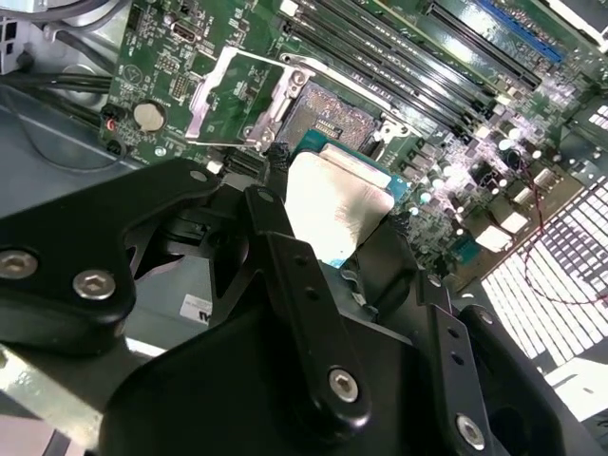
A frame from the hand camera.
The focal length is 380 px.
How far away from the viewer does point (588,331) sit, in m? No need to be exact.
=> 0.21 m
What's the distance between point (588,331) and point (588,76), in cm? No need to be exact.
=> 15 cm
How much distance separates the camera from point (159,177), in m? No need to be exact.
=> 0.09 m
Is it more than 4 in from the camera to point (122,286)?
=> nope
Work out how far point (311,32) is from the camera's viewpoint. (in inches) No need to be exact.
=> 9 in
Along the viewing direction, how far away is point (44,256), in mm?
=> 61 mm
